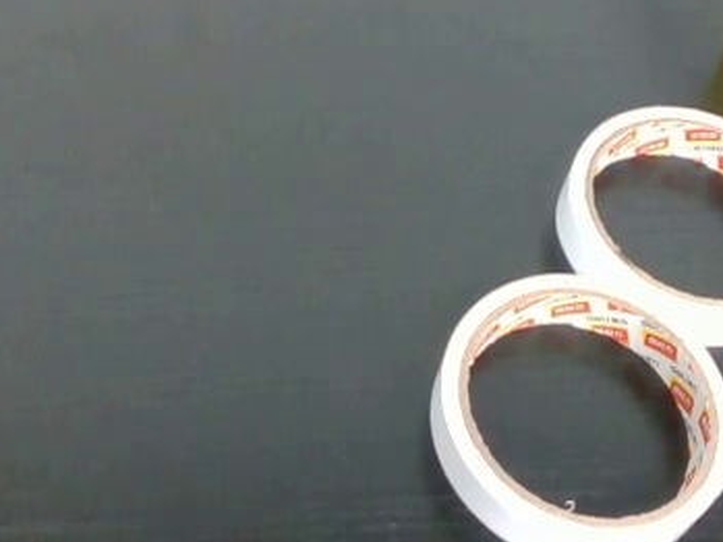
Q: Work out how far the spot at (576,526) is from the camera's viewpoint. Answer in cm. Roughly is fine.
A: About 36 centimetres
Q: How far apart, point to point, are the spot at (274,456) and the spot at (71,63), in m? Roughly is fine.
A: About 0.17 metres
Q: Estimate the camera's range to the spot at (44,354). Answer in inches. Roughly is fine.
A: About 15 inches
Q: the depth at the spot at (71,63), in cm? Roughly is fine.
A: About 45 centimetres
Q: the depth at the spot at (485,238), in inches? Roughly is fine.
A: About 17 inches
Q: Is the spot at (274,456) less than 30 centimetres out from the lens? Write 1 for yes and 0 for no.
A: 0
